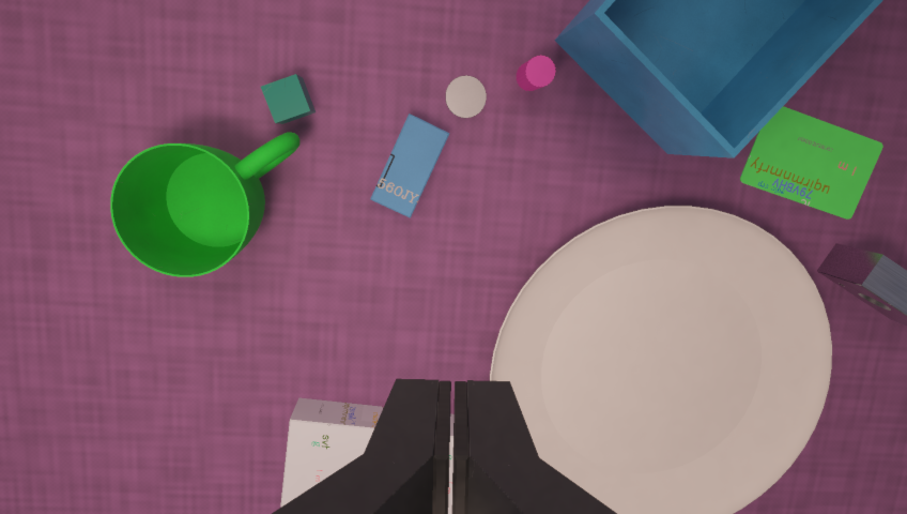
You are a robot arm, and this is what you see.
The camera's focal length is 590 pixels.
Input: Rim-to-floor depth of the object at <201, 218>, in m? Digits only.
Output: 0.057
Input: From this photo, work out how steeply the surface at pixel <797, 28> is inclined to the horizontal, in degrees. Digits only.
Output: 90
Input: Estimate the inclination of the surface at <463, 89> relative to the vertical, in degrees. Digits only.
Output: 90
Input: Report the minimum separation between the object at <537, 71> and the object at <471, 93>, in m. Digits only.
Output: 0.021
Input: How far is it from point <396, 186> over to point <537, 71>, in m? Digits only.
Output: 0.108
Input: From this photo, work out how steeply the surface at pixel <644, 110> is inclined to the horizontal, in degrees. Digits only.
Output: 90
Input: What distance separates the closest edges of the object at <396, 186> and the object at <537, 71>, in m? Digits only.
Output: 0.053
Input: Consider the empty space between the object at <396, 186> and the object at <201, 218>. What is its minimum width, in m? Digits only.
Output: 0.051
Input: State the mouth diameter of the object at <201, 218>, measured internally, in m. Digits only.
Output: 0.069
